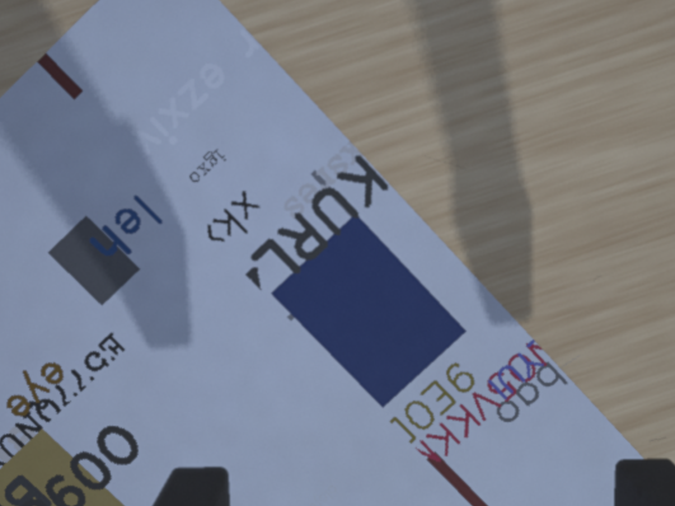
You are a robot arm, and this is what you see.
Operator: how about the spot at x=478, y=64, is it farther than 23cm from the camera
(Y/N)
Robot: N
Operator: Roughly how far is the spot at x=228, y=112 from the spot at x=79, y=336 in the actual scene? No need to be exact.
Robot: 6cm
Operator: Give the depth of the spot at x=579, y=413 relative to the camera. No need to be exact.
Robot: 16cm
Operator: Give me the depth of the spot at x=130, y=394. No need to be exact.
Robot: 16cm
